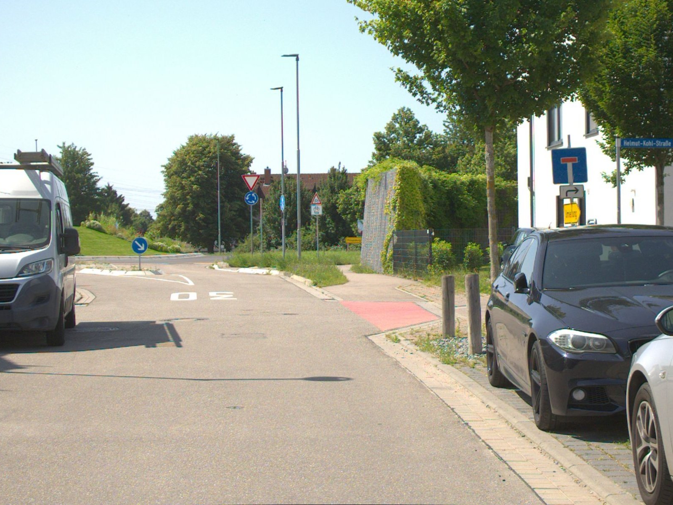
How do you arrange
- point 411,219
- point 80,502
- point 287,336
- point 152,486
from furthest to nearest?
point 411,219
point 287,336
point 152,486
point 80,502

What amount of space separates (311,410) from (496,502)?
422 cm

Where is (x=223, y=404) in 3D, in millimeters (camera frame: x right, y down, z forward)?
(-975, 1297, 12423)

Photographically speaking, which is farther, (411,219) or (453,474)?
(411,219)

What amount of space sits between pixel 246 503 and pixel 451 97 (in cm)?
1084

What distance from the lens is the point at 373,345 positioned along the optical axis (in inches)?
748

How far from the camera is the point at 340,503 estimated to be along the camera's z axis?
805 cm

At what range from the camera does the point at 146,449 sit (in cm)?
996

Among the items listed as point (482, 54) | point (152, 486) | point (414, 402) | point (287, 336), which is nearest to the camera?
point (152, 486)

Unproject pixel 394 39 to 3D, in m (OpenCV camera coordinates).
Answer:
(0.70, -2.56, 17.45)

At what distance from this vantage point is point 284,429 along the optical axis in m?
11.0

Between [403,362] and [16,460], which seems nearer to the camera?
[16,460]

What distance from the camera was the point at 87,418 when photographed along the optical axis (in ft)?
37.9

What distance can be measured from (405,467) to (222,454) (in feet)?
4.22

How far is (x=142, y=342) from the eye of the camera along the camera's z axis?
1938 cm

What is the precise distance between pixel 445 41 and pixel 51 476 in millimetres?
9513

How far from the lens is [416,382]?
47.2 feet

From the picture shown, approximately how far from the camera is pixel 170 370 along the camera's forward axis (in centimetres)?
1546

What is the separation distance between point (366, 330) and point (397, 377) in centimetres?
713

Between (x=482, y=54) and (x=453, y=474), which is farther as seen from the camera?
(x=482, y=54)

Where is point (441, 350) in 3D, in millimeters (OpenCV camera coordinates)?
(1267, 1167, 17322)

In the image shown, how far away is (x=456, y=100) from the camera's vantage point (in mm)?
18000

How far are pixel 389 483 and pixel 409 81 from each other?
1032 centimetres
